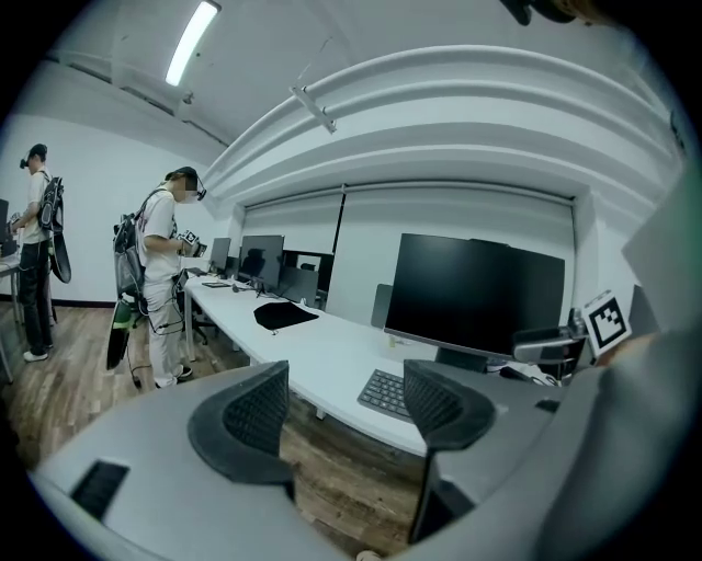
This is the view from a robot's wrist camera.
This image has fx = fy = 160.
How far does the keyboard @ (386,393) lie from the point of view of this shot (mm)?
about 345 mm

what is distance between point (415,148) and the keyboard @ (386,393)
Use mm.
about 1323 mm

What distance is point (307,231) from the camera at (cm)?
about 155.7 cm

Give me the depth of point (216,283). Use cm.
about 128.6 cm

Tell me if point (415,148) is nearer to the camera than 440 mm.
no

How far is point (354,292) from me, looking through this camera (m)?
about 1.262 m

